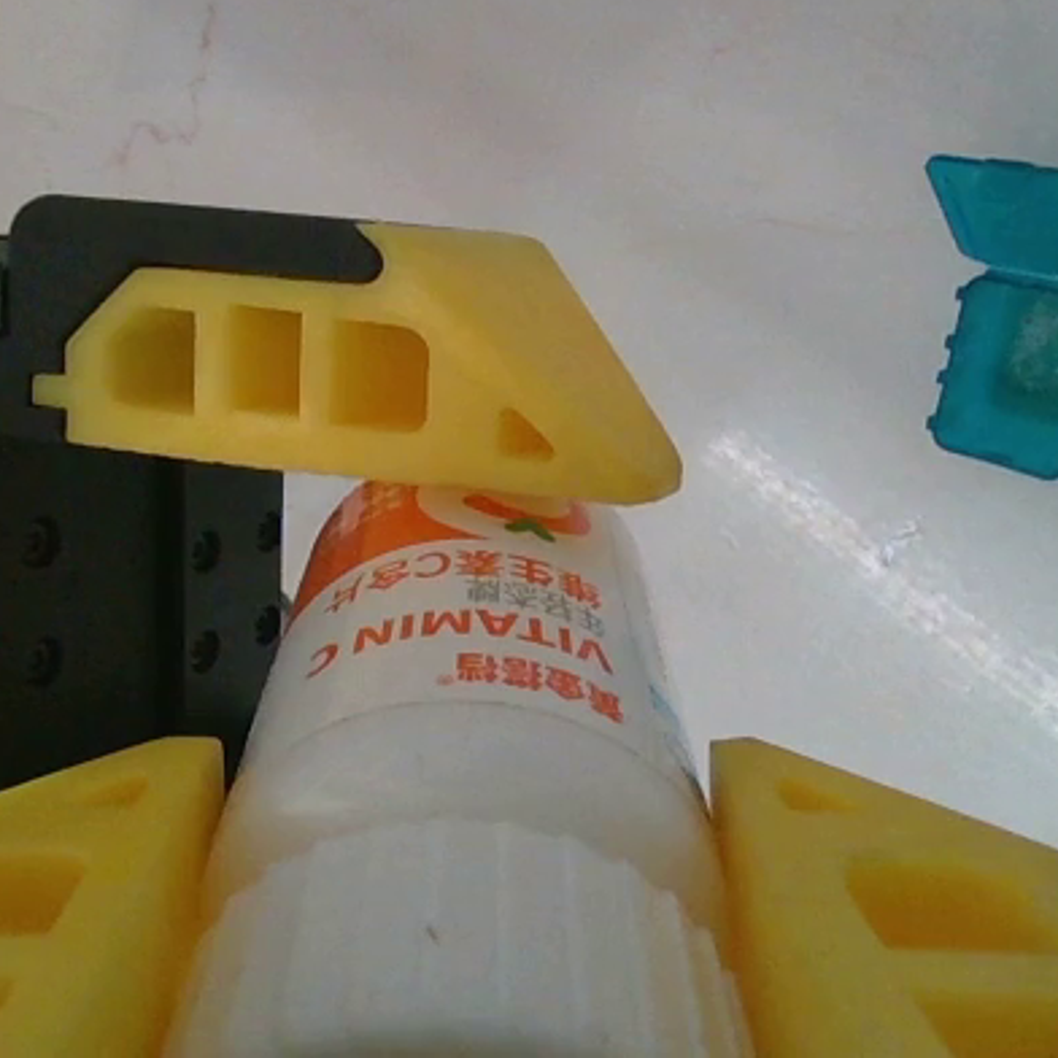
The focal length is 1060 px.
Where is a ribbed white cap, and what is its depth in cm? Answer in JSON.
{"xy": [441, 937], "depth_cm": 6.1}
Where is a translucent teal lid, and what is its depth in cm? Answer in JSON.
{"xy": [1024, 219], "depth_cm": 18.6}
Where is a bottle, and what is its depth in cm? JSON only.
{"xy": [465, 862], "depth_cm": 6.6}
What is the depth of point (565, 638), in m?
0.088
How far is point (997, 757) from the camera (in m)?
0.250
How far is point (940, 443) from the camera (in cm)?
22.6
